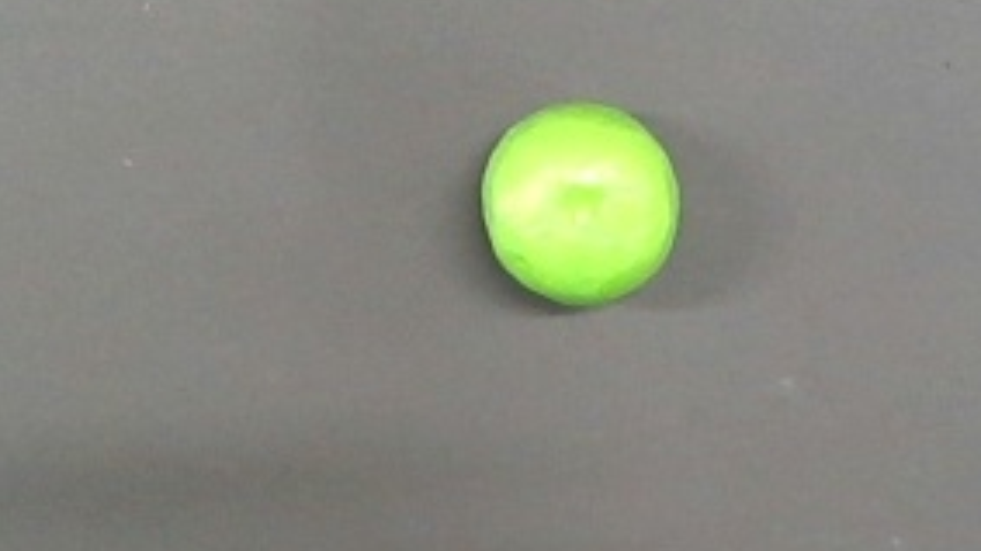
Q: Teleop here, how wide is the apple at (577, 206) so I can set the jaws (m)? Leave out the unit.
A: 0.07
